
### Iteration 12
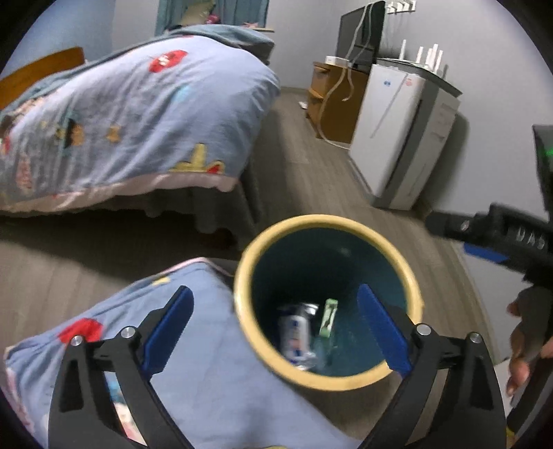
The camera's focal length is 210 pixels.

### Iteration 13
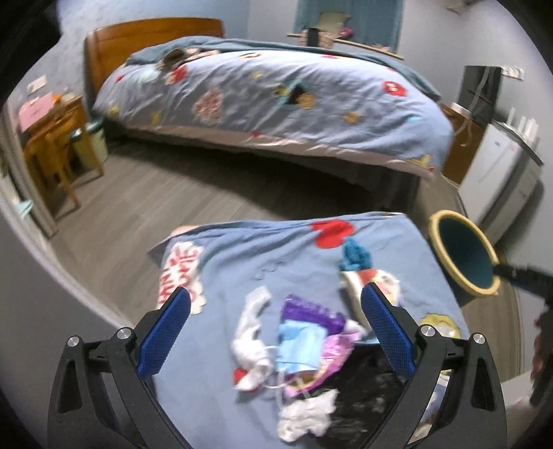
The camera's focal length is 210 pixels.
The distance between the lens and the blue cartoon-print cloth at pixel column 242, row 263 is 33.1 centimetres.
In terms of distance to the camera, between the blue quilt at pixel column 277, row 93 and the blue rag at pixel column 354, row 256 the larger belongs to the blue quilt.
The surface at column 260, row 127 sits 65.1 centimetres from the camera.
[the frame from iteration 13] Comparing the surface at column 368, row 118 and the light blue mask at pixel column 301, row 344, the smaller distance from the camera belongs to the light blue mask at pixel column 301, row 344.
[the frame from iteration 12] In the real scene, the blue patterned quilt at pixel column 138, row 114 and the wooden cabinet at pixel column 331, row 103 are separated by 111.0 centimetres, point to point.
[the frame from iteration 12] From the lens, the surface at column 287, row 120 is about 146.6 centimetres away.
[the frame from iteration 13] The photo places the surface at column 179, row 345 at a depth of 23.0 centimetres.
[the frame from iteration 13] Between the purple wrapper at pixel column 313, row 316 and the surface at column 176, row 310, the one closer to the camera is the surface at column 176, row 310.
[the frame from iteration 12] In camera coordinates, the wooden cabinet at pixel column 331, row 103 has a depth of 106.4 centimetres.
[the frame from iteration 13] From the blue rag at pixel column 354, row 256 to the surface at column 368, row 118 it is 40.5 centimetres.
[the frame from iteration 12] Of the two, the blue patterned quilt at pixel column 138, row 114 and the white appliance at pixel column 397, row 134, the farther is the white appliance.
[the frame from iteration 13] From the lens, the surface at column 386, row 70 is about 49.0 centimetres away.
